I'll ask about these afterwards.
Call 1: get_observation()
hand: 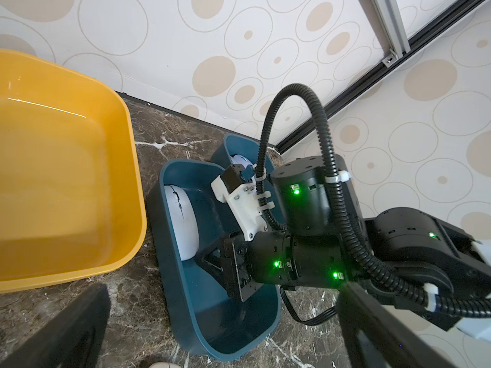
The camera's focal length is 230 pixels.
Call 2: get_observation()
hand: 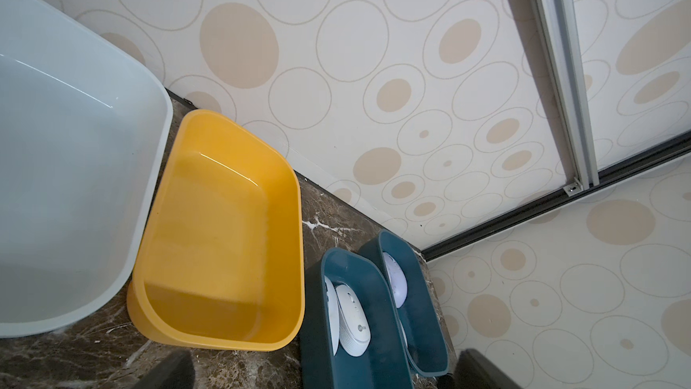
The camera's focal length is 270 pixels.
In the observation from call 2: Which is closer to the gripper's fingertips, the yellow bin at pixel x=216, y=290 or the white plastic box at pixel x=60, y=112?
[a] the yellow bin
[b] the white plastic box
a
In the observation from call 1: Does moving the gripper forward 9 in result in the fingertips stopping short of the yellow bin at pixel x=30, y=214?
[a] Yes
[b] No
b
